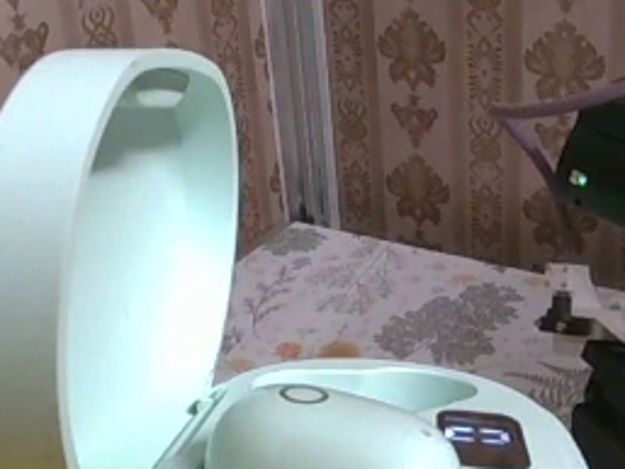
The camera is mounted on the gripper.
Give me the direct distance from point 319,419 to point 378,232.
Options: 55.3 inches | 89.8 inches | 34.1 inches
34.1 inches
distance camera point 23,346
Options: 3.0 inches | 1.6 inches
3.0 inches
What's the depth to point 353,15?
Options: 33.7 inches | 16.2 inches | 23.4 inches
33.7 inches
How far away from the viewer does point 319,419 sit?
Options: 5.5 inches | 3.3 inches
3.3 inches
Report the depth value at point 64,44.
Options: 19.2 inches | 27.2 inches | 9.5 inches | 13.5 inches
27.2 inches
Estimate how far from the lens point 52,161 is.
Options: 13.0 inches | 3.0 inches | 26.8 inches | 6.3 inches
3.0 inches
